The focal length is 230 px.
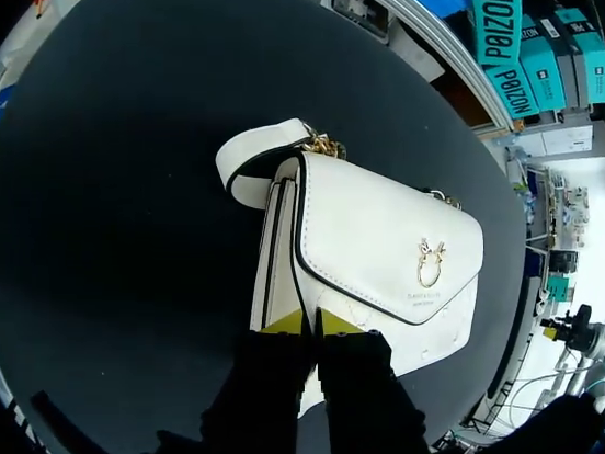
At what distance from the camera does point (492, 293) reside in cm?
33.0

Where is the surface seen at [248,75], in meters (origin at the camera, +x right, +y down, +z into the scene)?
(-0.039, -0.106, 0.135)

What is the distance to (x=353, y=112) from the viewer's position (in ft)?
0.569

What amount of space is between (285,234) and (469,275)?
0.539 ft

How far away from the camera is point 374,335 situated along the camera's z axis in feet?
0.268

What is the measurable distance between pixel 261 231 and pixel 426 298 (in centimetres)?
11.8

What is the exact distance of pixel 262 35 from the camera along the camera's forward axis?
5.43 inches

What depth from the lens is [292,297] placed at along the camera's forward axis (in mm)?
106

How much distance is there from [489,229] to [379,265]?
33.9 cm

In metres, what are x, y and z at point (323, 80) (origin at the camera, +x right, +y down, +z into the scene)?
(0.016, -0.119, 0.162)

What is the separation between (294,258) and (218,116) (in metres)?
0.099

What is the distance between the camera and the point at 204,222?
125 millimetres

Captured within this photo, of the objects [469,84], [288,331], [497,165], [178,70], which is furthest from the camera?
[469,84]

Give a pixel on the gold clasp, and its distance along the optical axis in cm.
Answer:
[431,262], 13.9 cm

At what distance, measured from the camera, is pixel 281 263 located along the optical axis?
0.357 feet

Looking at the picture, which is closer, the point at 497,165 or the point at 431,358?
the point at 431,358

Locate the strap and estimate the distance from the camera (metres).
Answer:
(233, 157), 0.121 metres

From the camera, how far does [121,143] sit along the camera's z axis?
0.328 ft
